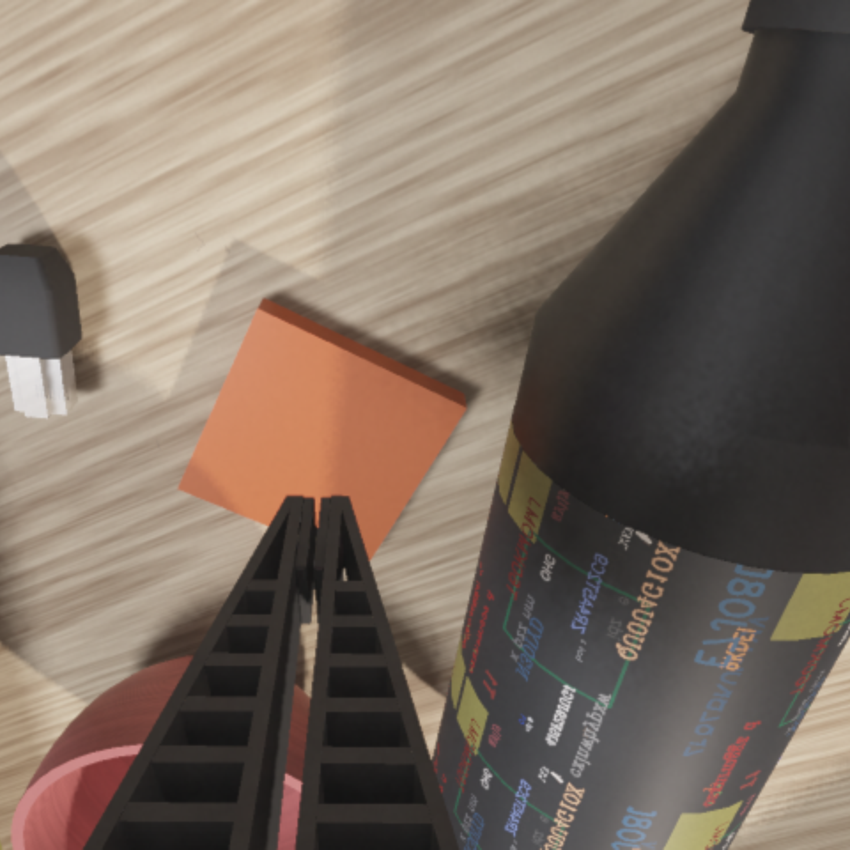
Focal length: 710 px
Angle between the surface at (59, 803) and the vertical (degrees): 11
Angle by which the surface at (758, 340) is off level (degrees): 36
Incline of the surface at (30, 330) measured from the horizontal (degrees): 0
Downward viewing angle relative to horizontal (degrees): 62
